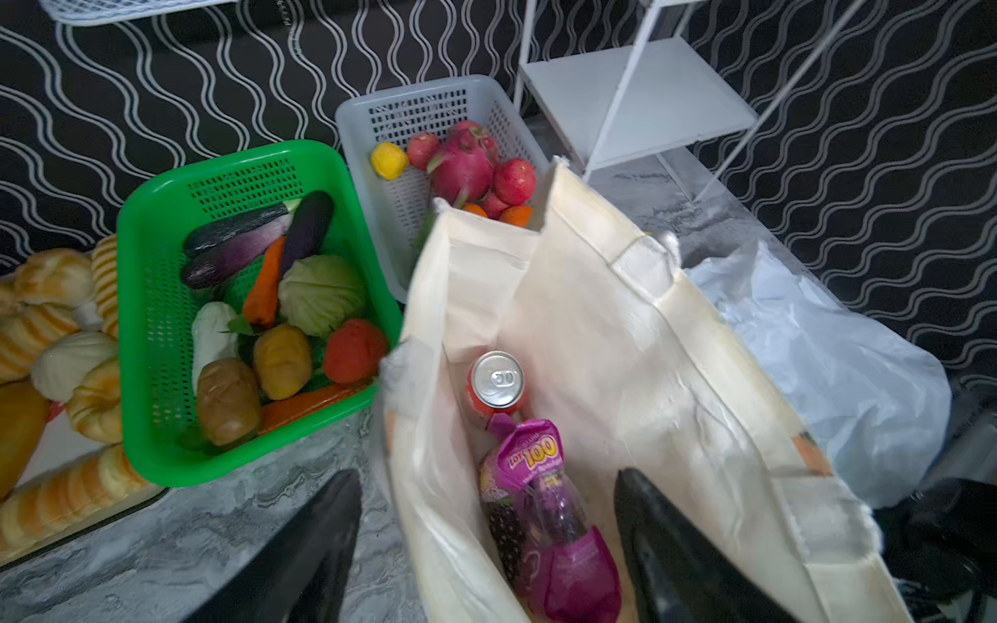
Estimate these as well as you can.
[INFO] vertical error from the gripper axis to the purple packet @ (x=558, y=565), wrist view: 22 cm down
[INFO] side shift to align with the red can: 1 cm to the right
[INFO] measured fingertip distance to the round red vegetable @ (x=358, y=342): 32 cm
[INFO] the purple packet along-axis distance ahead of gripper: 9 cm
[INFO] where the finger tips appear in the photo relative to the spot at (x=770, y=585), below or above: above
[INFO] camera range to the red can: 35 cm
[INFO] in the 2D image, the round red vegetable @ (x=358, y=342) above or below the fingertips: above
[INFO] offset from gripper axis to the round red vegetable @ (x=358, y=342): 14 cm to the left, 13 cm down
